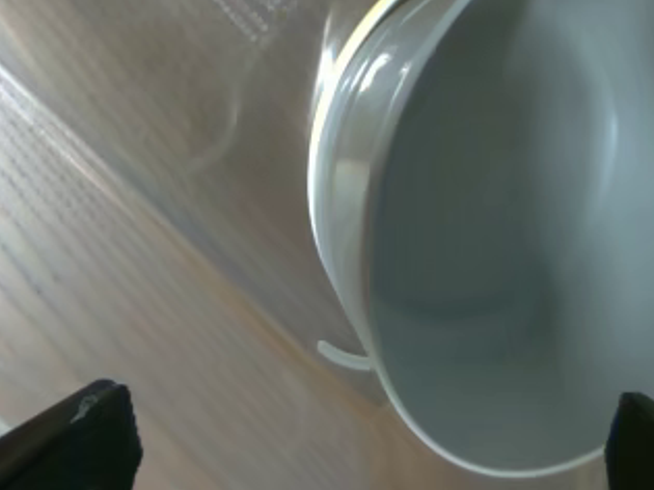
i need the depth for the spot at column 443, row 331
Around 21.9 centimeters.
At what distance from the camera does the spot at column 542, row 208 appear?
Around 21.1 centimeters.
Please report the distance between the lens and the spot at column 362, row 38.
Around 19.9 centimeters.
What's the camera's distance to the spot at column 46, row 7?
Around 19.1 centimeters.
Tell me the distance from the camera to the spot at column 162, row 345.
Around 23.7 centimeters.
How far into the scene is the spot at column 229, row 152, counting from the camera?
Around 21.1 centimeters.
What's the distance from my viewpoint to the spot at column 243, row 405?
Around 24.9 centimeters.
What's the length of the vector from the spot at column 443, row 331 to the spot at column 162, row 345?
Around 9.6 centimeters.
